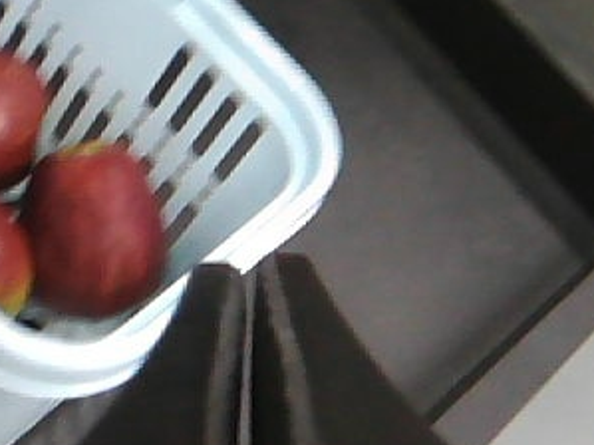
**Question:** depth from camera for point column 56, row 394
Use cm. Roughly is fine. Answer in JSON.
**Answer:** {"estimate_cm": 32}

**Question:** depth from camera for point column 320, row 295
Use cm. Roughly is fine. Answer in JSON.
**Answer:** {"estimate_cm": 11}

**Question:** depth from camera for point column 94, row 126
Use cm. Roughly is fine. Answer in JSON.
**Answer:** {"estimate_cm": 51}

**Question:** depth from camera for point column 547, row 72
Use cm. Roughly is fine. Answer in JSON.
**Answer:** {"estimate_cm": 76}

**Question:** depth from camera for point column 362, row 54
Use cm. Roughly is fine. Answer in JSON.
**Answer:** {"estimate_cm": 75}

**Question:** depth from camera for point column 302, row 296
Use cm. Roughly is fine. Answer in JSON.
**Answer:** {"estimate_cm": 11}

